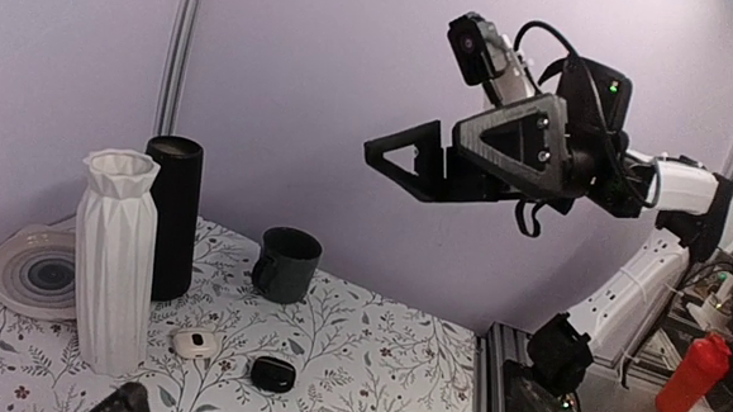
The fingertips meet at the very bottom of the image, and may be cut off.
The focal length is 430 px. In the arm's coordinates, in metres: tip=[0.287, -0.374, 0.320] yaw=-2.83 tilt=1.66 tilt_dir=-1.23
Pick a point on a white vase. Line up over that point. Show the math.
White vase: pixel (117, 217)
Going straight down, the gripper lands: below the image
Gap right in the image ≈ -0.159 m
Gap up in the image ≈ 0.243 m
Image right, in the arm's axes = (cos(yaw), sin(yaw)) = (cos(-2.83), sin(-2.83)) = (-0.952, -0.307)
Image up, in the arm's axes = (-sin(yaw), cos(yaw)) = (0.307, -0.952)
Move = gap right · image right + gap up · image up = -0.159 · (-0.952, -0.307) + 0.243 · (0.307, -0.952) = (0.226, -0.183) m
Target = tip + move = (0.287, -0.374) + (0.226, -0.183) = (0.513, -0.557) m
Distance to move = √(0.226² + (-0.183)²) = 0.291 m
Lined up to begin with (within 0.02 m)? 0.291 ≥ 0.02, so no
